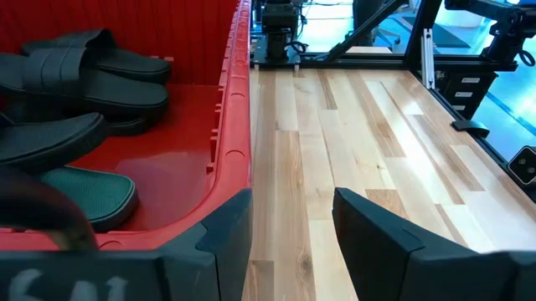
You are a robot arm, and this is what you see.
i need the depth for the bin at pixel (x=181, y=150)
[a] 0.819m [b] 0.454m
b
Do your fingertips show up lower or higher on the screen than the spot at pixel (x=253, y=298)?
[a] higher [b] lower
a
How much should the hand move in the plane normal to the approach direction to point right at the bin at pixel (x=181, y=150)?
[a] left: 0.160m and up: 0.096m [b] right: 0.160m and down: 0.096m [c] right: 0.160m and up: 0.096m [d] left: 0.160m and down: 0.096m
d
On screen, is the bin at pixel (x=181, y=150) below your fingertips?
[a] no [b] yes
a
